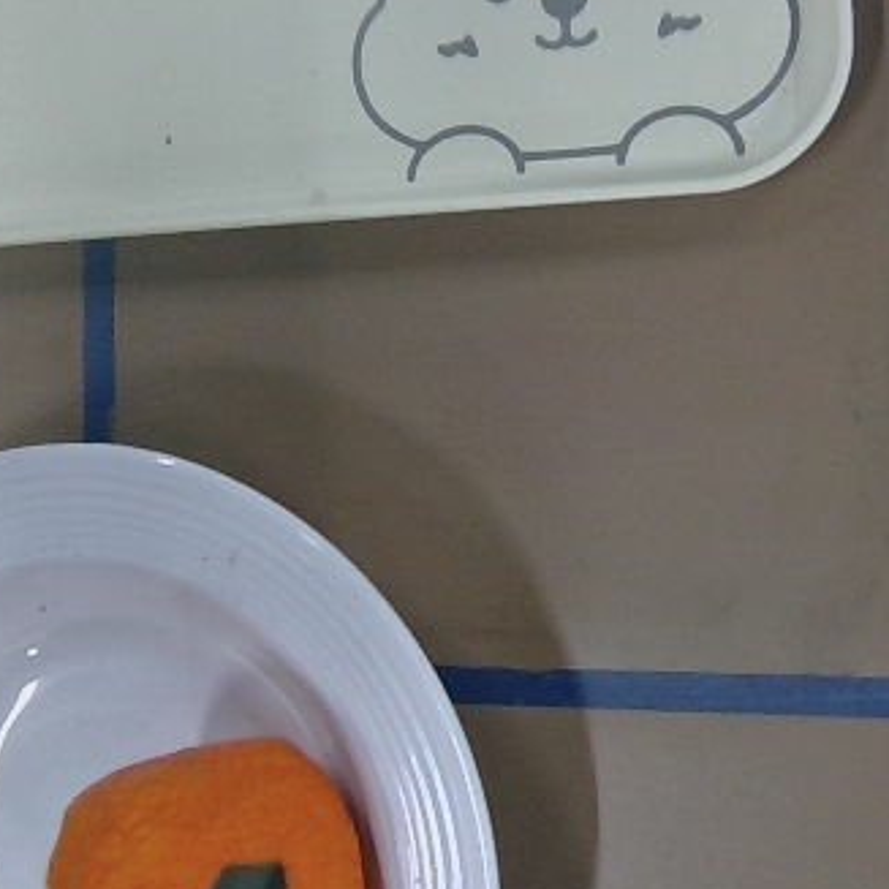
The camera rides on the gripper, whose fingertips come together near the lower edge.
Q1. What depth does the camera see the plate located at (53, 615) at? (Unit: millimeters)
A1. 335 mm from the camera.

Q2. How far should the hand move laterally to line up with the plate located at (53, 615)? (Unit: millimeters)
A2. About 150 mm left.

